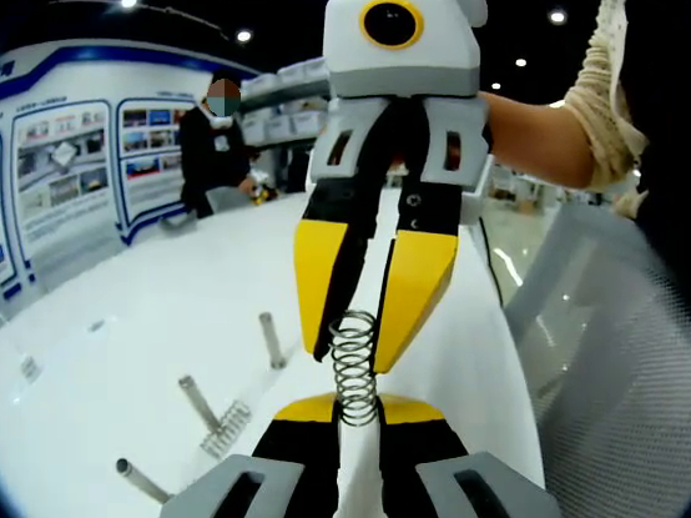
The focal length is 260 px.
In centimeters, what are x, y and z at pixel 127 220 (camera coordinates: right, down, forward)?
(-178.7, -34.1, 161.1)

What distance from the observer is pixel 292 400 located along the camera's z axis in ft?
0.646

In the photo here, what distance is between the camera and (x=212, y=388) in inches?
8.04

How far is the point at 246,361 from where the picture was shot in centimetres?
24.3

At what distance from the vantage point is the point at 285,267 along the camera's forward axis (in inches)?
18.82

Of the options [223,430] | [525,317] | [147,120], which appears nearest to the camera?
[223,430]

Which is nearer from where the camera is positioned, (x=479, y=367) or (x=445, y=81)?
(x=445, y=81)

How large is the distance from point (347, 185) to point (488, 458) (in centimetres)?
10.5

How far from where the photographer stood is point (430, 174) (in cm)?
9.3

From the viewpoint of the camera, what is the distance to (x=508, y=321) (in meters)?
0.287

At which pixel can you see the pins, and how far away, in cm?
(273,340), 22.5 cm

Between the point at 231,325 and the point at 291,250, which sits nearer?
the point at 231,325

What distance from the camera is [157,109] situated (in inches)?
64.59

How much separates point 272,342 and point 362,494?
15.1 cm

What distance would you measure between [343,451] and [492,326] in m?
0.215

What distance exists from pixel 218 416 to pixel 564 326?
345 millimetres

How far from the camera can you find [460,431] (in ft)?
0.495

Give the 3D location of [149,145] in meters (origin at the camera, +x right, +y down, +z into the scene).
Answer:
(-1.705, -1.006, 1.670)
